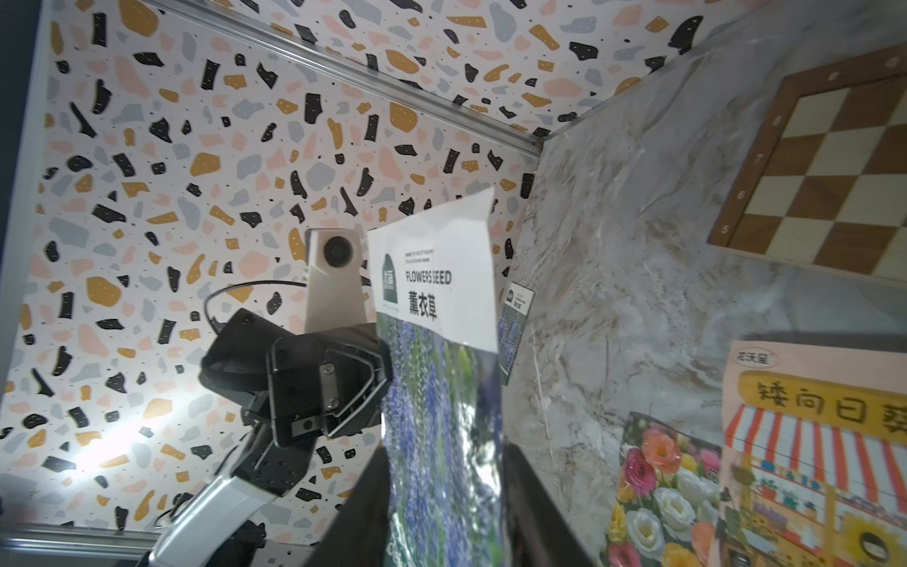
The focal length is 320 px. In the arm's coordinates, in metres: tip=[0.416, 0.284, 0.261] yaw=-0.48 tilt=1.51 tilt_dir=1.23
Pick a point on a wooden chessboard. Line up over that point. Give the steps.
Wooden chessboard: pixel (814, 209)
Spot straight below the gripper: (478, 469)
Offset right in the image ~ 0.099 m
Offset up in the image ~ 0.137 m
Image right, in the arm's axes = (cos(yaw), sin(yaw)) = (cos(-0.48), sin(-0.48)) = (0.887, -0.462)
Image up, in the arm's axes = (-sin(yaw), cos(yaw)) = (0.462, 0.887)
Move = offset right * image right + offset up * image up = 0.099 * (0.887, -0.462) + 0.137 * (0.462, 0.887) = (0.151, 0.076) m
Goal = tip + move = (0.416, 0.284) + (0.151, 0.076) = (0.567, 0.360) m
Distance to move = sqrt(0.151**2 + 0.076**2) = 0.169 m
Lined up before the move (within 0.02 m)? 0.169 >= 0.02, so no
